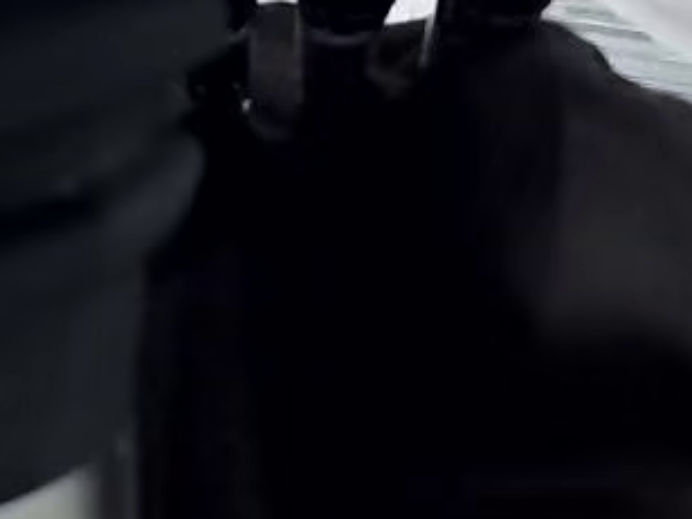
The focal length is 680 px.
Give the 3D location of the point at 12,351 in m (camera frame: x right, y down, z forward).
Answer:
(-0.027, 0.007, 0.053)

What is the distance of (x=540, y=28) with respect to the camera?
12.2 centimetres

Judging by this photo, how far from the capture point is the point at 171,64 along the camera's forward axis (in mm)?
55

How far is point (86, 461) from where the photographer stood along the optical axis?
6.4 cm

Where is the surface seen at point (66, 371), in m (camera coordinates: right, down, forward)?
(-0.024, 0.010, 0.057)

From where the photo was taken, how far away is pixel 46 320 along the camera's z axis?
54mm

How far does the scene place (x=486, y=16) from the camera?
103 mm

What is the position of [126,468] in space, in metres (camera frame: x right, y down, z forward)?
(-0.023, 0.022, 0.071)

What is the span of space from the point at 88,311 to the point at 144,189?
0.037 feet

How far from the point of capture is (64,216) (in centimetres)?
5.2

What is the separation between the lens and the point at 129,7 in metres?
0.049

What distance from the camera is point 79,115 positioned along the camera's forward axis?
50mm

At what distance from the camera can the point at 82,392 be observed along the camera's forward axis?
60 millimetres
